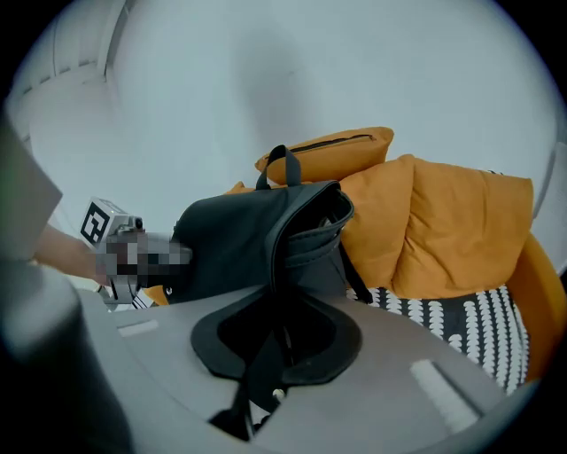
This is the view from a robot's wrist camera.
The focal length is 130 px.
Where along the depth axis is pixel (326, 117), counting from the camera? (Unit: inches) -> 13.2
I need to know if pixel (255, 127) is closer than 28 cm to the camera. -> No
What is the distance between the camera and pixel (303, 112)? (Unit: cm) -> 34.9
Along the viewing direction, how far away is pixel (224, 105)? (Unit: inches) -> 15.9
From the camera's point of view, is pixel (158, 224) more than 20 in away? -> Yes
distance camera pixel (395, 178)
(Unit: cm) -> 20.9
